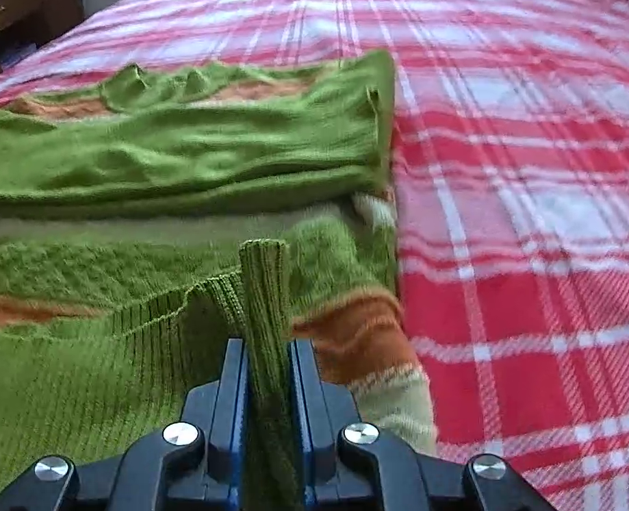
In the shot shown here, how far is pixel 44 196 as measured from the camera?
217 mm

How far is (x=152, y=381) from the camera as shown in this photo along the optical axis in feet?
0.454

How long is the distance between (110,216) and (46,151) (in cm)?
12.5

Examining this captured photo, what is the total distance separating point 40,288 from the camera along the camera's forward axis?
0.179 meters

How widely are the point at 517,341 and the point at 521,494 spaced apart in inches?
4.16

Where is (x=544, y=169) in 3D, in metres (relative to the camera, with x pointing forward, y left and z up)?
(0.240, -0.151, 0.054)

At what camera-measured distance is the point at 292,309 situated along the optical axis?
0.525 feet

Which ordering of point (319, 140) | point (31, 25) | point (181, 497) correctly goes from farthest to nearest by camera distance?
point (31, 25) > point (319, 140) > point (181, 497)

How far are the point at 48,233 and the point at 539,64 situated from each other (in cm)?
46.1

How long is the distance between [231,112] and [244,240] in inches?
4.77

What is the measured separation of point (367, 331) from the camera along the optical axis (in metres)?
0.143

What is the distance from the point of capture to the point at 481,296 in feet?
0.567

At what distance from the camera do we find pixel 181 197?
8.34 inches

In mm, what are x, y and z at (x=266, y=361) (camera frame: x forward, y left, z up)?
(109, 12, -28)

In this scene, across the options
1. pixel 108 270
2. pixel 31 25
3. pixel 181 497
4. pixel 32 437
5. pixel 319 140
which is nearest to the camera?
pixel 181 497

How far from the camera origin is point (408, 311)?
169mm

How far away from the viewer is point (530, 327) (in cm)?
15.9

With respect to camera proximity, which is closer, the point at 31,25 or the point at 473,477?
the point at 473,477

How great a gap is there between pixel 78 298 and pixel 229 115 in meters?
0.162

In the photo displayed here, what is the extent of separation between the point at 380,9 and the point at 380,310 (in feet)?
1.745

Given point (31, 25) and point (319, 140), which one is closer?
point (319, 140)

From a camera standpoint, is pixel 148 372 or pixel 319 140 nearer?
pixel 148 372

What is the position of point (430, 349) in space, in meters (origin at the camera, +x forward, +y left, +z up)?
(0.156, -0.045, -0.036)
